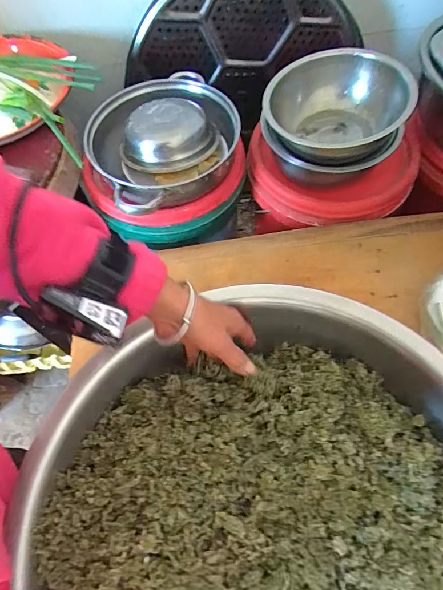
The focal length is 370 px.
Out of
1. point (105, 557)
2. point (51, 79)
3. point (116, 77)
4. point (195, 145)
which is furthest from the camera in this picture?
point (116, 77)

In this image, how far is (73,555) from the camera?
35.4cm

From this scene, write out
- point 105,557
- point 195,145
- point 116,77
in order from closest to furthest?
point 105,557, point 195,145, point 116,77

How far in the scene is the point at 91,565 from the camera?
0.344 m

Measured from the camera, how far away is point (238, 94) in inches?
33.52

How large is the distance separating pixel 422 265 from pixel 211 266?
335 millimetres

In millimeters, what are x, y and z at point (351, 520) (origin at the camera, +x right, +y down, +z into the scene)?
(122, 211, 348)

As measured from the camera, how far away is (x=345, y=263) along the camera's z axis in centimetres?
59.8

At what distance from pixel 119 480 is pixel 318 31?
899 millimetres

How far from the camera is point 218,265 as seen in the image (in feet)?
2.046

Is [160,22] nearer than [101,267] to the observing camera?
No

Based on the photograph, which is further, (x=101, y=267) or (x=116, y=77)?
(x=116, y=77)

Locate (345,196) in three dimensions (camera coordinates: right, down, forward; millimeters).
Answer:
(208, -167, 626)

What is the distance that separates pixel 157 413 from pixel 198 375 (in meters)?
0.064

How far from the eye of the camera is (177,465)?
14.96 inches

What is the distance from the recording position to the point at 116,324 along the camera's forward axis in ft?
1.006

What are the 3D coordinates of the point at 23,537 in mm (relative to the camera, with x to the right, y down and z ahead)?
(-189, 232, 354)

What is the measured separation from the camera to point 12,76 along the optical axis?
2.377 feet

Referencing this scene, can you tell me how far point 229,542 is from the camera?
0.349 m

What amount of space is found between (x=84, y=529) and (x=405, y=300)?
51.0 centimetres

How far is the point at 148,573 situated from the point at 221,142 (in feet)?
2.057

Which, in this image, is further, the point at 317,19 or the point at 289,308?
the point at 317,19

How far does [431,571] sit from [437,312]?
0.280 m
